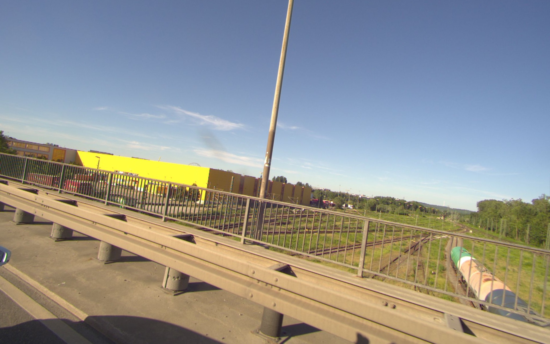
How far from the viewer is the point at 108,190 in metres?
8.36

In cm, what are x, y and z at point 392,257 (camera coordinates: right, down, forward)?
(2338, 1498, 5689)

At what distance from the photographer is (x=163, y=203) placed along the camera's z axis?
7.32 meters

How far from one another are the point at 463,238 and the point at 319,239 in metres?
60.8

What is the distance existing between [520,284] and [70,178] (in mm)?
64067

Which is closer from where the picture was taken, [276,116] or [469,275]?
[276,116]

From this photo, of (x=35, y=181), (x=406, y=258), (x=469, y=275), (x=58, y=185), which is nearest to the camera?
(x=58, y=185)

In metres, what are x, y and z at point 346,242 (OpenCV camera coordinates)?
(16.46, 14.03, 65.95)

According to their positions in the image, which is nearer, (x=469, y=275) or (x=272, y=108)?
(x=272, y=108)

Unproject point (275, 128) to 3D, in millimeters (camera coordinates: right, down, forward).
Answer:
(-20, -1096, 6259)

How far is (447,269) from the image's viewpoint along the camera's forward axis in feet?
177

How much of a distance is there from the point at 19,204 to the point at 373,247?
69.7 meters

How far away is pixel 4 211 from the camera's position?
590 centimetres

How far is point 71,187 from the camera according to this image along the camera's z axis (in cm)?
937

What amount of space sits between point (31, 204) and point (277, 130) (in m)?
4.58

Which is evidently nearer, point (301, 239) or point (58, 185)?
point (58, 185)

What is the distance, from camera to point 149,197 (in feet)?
24.7

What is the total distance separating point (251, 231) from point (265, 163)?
159 ft

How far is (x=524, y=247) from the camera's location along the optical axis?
3.75m

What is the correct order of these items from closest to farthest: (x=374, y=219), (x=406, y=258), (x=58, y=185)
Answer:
1. (x=374, y=219)
2. (x=58, y=185)
3. (x=406, y=258)

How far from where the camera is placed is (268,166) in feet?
20.5

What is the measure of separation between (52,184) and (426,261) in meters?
61.4

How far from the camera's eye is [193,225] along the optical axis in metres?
57.6
